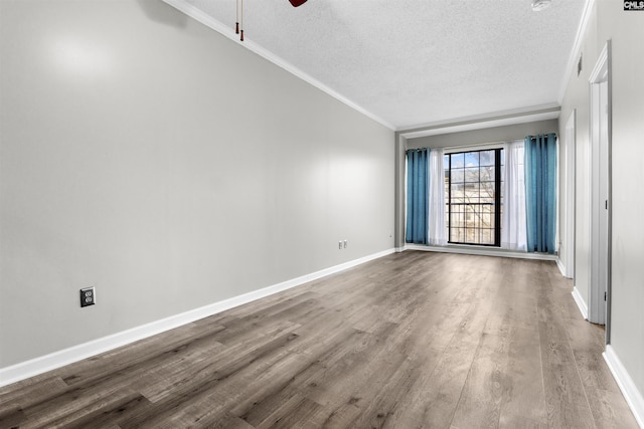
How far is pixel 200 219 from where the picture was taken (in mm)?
2777

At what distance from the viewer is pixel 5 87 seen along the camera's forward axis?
69.4 inches

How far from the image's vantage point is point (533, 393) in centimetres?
165

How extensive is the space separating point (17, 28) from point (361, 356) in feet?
9.49

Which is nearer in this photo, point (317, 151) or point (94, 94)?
point (94, 94)

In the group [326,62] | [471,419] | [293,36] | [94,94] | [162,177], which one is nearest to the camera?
[471,419]

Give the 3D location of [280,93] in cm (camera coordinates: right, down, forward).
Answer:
(-49, -142, 365)

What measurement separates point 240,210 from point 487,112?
496 cm

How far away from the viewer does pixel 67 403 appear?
161 centimetres

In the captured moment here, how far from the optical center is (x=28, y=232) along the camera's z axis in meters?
1.85

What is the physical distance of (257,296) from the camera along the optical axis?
11.0 ft

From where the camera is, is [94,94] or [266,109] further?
[266,109]

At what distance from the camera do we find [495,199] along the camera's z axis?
634cm

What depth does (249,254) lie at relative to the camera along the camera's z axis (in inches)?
128

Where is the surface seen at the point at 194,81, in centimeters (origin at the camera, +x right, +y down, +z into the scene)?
(-112, -117, 273)

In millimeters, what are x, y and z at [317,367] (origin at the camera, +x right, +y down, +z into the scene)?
(-28, 961, 1951)

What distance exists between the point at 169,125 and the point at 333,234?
2747 millimetres

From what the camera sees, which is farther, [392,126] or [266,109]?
[392,126]

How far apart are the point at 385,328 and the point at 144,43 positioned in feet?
9.67

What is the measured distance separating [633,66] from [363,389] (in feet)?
7.19

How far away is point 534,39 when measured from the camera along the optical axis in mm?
3215

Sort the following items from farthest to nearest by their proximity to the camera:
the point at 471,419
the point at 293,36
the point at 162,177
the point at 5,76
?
the point at 293,36 > the point at 162,177 > the point at 5,76 > the point at 471,419

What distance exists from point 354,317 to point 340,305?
1.16 ft
